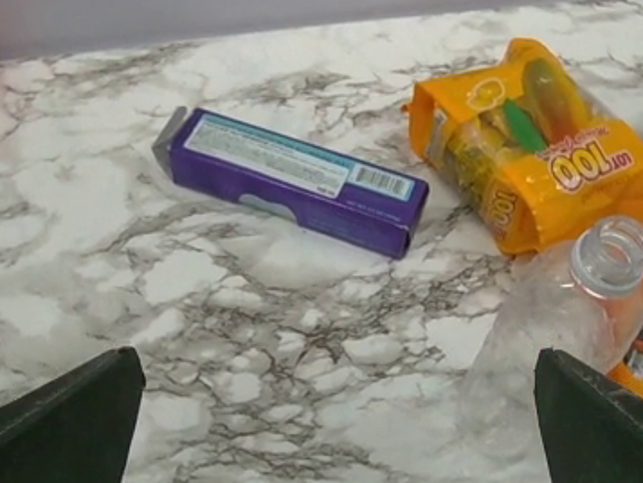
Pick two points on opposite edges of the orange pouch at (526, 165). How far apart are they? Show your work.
True size ≈ 11.6 cm
Endpoints: (476, 209), (593, 108)
Apparent size = √((593 - 476)² + (209 - 108)²) = 155 px
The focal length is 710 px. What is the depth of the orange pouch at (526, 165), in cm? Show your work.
Distance from the camera = focal length · true size / apparent size = 710 · 11.6 / 155 = 53.1 cm
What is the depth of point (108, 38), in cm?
62.0
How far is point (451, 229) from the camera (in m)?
0.545
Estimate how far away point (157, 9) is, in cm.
60.9
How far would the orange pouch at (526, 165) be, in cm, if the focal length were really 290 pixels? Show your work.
Distance from the camera = focal length · true size / apparent size = 290 · 11.6 / 155 = 21.7 cm
